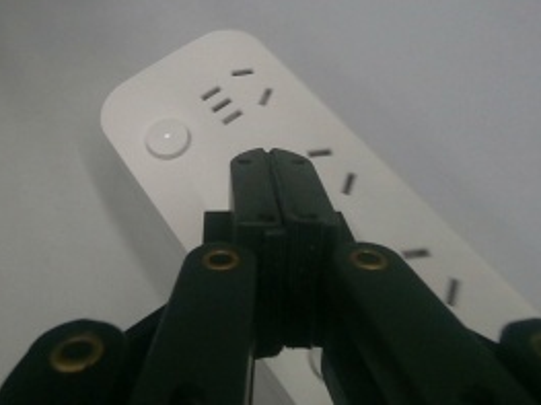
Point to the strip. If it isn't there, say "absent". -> column 373, row 214
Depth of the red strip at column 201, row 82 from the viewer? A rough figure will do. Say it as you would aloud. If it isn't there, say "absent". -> absent
